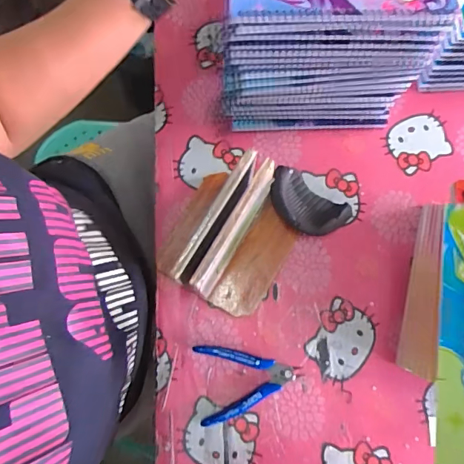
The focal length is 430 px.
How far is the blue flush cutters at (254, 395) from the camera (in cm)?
49.1
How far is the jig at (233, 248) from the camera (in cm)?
47.4
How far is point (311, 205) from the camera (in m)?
0.51
